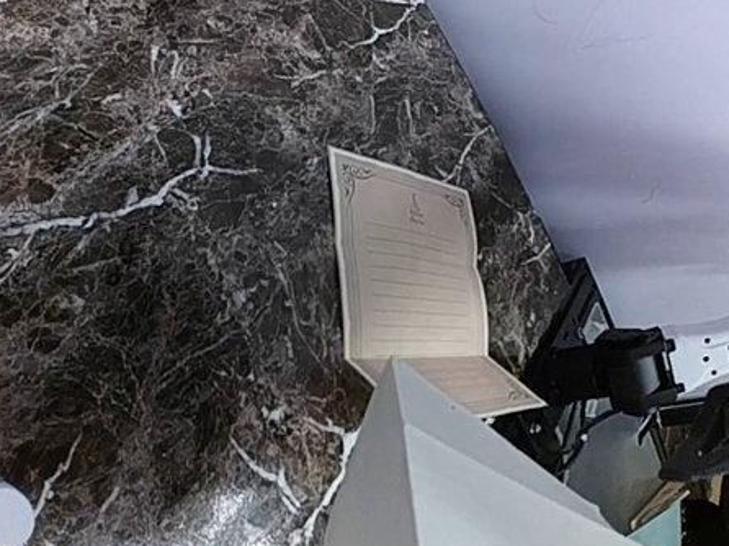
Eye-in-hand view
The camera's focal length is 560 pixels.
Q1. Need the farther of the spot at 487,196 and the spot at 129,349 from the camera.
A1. the spot at 487,196

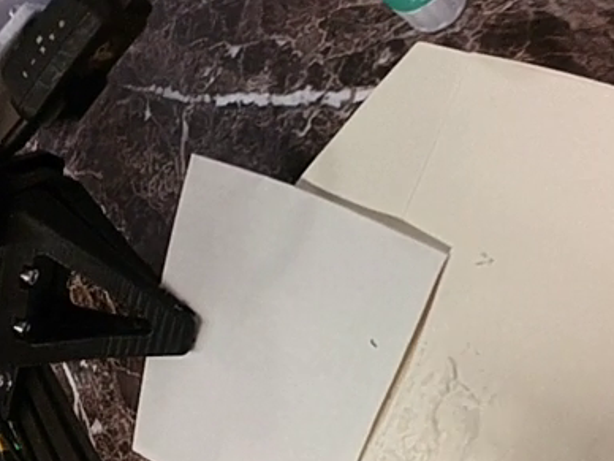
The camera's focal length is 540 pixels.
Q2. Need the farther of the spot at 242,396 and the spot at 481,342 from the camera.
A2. the spot at 242,396

